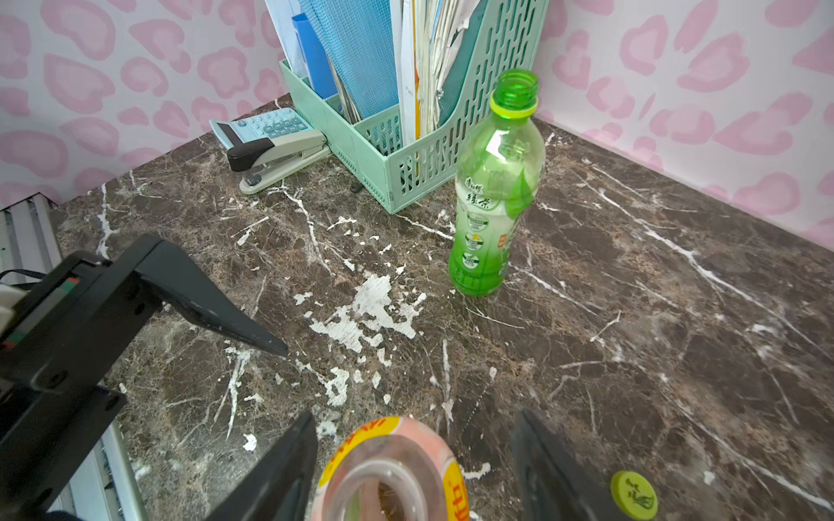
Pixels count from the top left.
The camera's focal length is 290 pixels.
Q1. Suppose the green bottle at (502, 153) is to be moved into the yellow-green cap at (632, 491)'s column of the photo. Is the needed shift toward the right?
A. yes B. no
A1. A

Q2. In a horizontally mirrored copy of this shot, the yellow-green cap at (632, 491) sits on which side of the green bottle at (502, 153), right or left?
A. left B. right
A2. A

